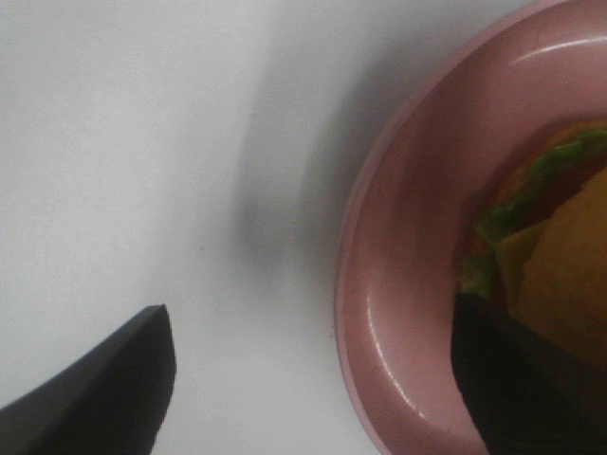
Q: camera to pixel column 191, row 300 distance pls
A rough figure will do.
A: 7 in
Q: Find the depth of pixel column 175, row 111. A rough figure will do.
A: 6 in
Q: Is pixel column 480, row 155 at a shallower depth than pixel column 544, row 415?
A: no
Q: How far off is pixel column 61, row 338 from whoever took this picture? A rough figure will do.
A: 7 in
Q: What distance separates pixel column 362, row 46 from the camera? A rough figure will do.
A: 7 in
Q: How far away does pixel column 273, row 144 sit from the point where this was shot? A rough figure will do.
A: 7 in
